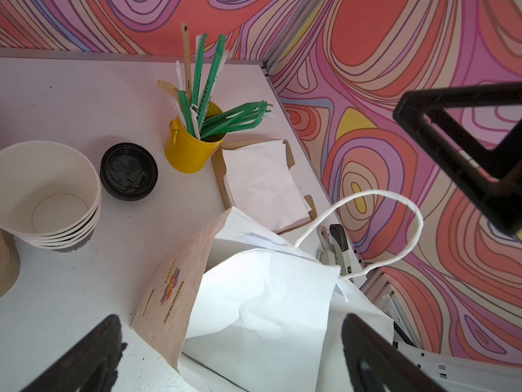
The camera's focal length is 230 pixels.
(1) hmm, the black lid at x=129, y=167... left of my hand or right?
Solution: That's left.
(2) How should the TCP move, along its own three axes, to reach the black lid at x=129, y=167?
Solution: Move the gripper 7.1 inches left, 1.8 inches down and 12.7 inches forward.
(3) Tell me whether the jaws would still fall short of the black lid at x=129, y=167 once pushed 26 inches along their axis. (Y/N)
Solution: N
